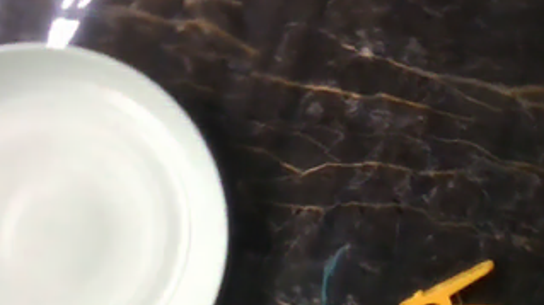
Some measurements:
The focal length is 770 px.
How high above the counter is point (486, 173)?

Approximately 0.0 cm

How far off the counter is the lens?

Approximately 40.5 cm

